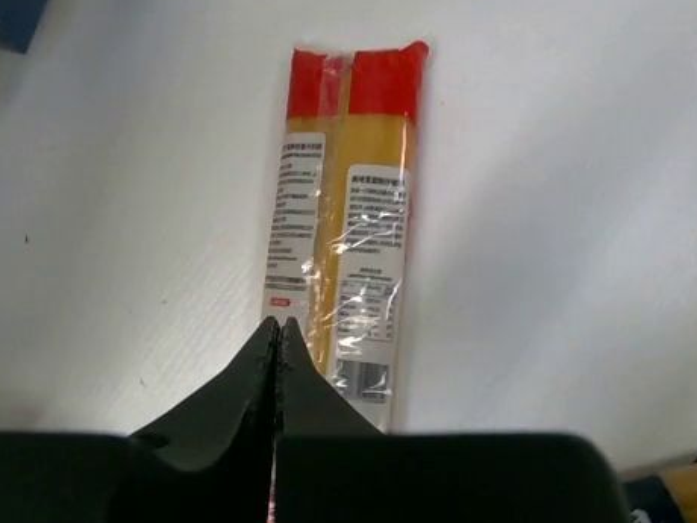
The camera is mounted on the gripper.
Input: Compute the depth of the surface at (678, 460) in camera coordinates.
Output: 33.1 cm
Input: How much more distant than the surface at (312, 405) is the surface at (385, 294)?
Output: 26.0 cm
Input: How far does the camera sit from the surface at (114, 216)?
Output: 36.3 cm
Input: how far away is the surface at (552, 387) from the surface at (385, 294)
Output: 10.5 cm
